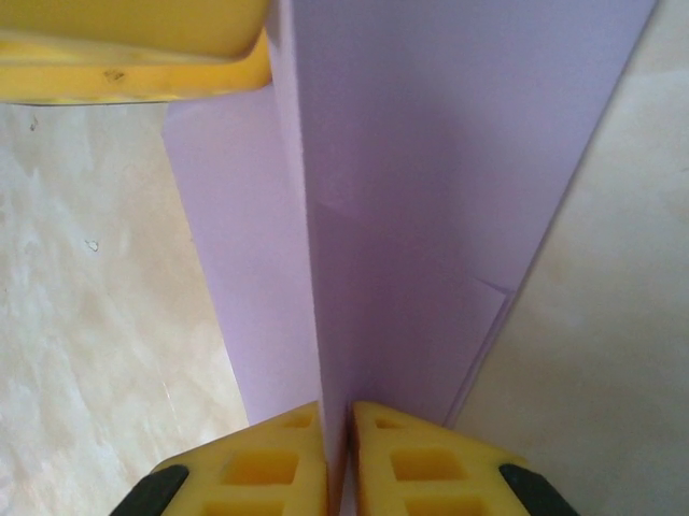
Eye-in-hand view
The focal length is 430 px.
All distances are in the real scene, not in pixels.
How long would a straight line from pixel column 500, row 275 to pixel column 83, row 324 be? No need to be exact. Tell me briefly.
Around 5 inches, point to point.
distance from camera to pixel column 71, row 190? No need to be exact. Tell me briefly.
Roughly 6 inches from the viewpoint.
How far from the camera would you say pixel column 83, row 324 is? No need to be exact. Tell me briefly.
Roughly 6 inches from the viewpoint.
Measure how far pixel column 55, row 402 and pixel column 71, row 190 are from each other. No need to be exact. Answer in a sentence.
My estimate is 3 inches.
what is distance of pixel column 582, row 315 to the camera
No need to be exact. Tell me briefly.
3 inches from the camera.
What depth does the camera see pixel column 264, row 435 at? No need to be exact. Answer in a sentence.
It's roughly 3 inches from the lens.
